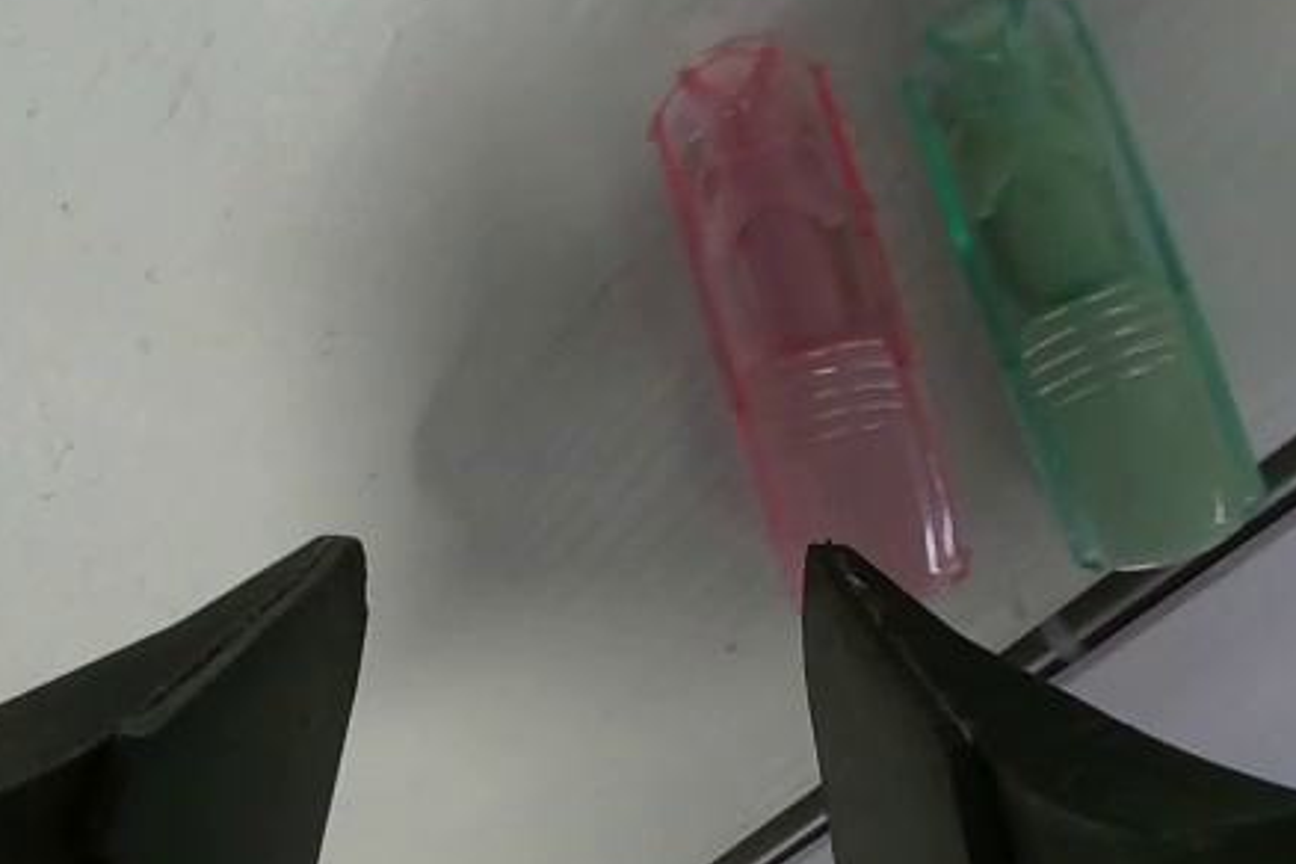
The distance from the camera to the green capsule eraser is 5.4 in.
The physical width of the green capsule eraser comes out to 0.9 in.
